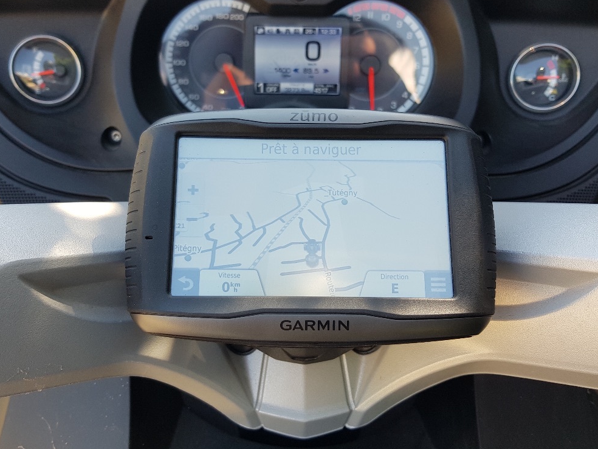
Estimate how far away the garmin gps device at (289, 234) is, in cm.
24.5
